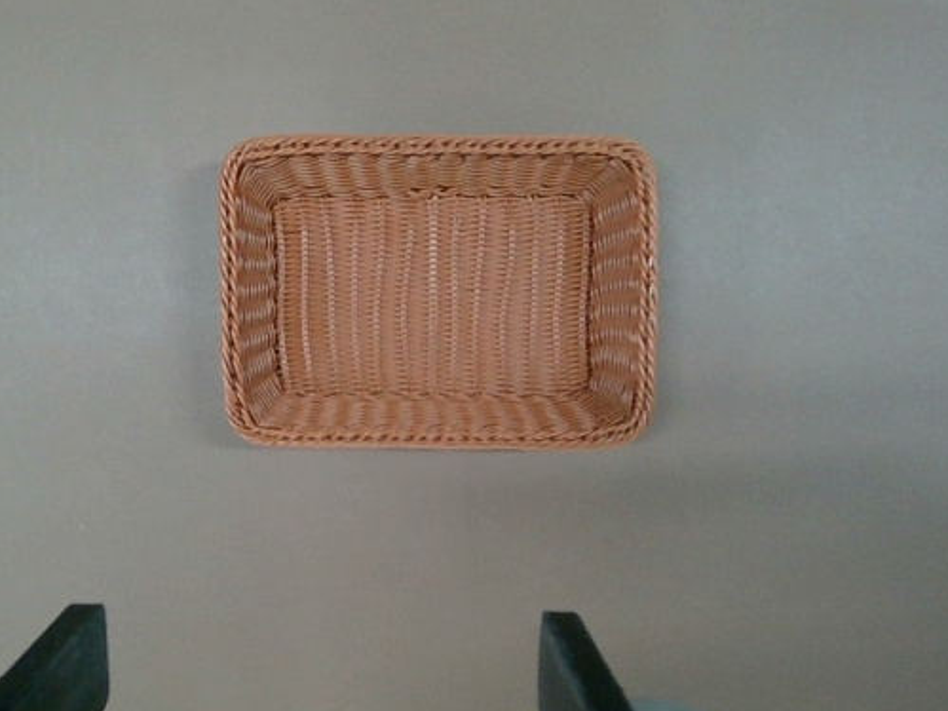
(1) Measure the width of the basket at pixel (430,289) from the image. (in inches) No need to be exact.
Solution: 13 in
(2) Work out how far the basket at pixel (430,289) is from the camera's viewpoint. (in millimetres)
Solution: 644 mm
